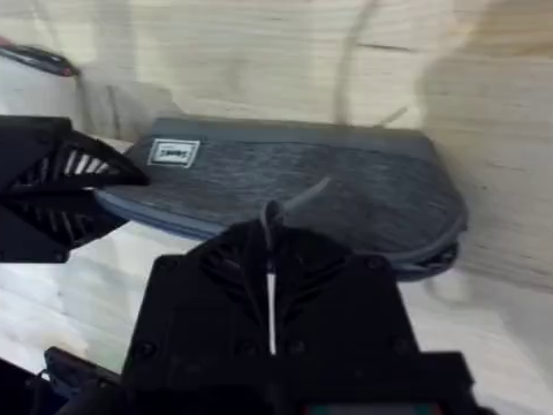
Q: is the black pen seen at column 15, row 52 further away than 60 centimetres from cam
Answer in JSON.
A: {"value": false}
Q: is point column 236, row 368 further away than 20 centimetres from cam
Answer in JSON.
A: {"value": false}
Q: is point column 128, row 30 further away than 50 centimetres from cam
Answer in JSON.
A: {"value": false}
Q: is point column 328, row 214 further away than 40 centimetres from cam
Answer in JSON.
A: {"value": false}
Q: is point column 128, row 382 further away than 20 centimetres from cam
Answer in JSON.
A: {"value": false}
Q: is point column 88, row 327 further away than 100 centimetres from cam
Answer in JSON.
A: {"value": false}
